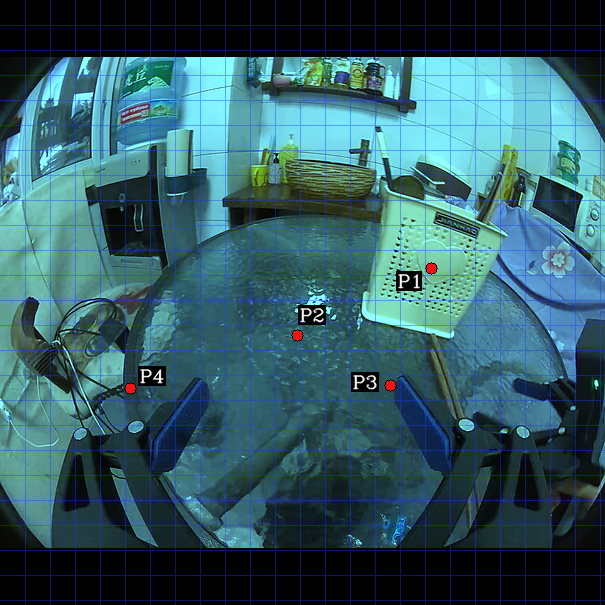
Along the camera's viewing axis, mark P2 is 25.1 centimetres out.
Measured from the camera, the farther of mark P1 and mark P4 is mark P1.
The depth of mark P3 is 20.6 centimetres.
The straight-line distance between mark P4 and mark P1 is 32.9 centimetres.
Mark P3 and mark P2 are 11.0 centimetres apart.
